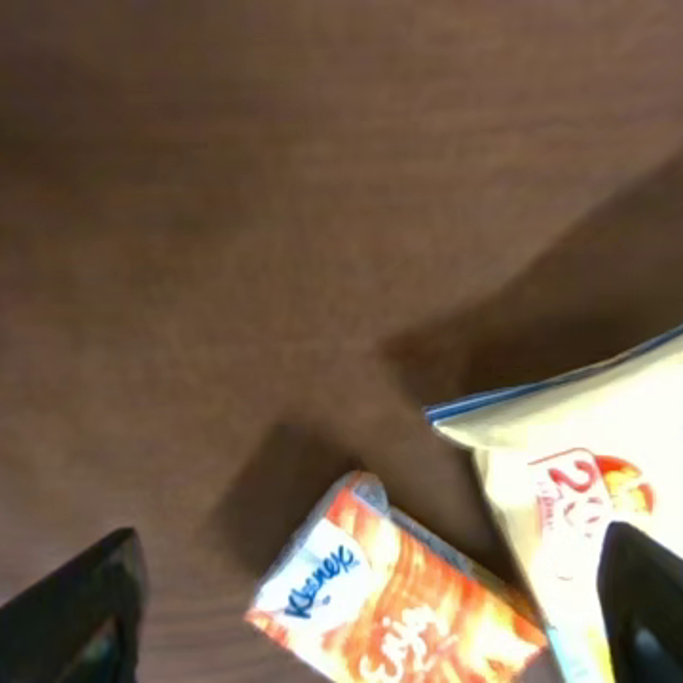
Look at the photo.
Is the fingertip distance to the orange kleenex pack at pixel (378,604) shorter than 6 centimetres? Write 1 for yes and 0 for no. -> 0
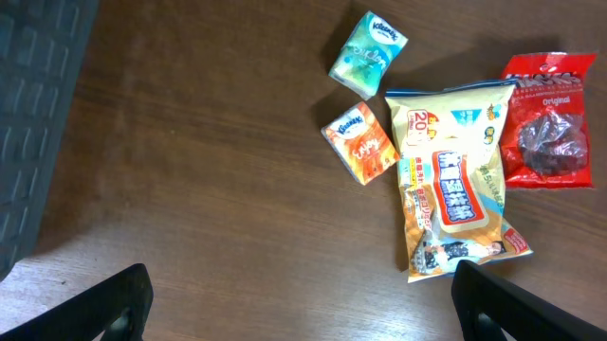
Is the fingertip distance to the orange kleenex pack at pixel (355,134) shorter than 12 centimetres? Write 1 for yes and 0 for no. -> 0
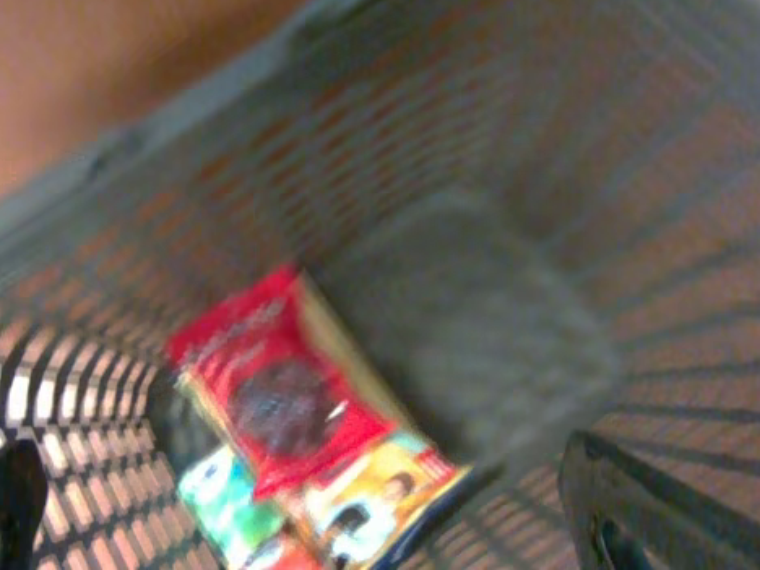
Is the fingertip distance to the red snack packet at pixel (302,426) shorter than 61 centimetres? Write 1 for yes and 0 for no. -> 1
